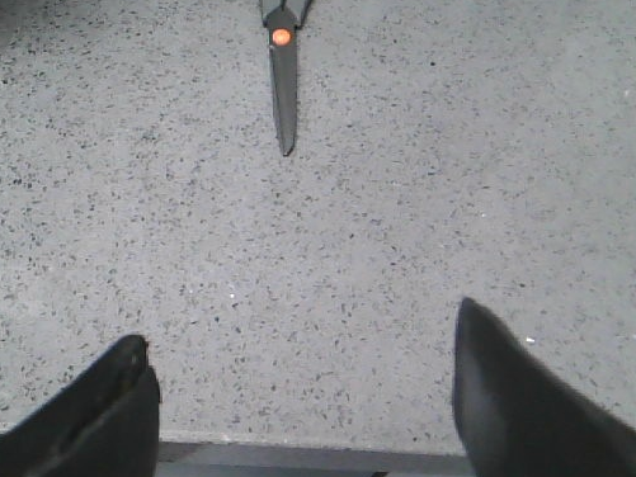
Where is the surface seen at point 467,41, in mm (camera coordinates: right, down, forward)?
(90, -119, 375)

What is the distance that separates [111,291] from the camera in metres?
0.265

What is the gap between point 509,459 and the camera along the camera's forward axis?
9.5 cm

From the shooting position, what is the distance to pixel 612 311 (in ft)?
0.952

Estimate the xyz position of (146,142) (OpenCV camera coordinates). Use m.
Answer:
(-0.085, -0.048, 0.306)

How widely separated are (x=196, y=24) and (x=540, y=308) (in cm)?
23.9

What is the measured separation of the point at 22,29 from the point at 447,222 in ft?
0.821

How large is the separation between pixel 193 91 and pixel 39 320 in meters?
0.141

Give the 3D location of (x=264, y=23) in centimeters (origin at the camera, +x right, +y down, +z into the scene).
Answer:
(-3.1, -12.5, 35.8)

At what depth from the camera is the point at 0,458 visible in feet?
0.246

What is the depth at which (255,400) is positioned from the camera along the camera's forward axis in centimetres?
25.0

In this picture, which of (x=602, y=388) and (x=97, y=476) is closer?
(x=97, y=476)

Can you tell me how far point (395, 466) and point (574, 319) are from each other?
0.341 ft

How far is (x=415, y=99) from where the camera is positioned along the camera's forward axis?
1.131ft

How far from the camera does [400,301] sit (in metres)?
0.280

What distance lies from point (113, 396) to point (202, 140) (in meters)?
0.233

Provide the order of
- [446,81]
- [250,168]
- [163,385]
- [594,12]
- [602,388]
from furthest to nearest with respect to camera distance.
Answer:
[594,12] > [446,81] > [250,168] > [602,388] > [163,385]

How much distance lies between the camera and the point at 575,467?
7.5 centimetres

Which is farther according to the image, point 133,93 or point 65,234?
point 133,93

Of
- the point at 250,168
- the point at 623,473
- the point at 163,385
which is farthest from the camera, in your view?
the point at 250,168

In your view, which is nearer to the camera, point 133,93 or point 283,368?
point 283,368

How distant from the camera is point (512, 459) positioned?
0.094 m

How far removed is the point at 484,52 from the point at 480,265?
14.7 centimetres
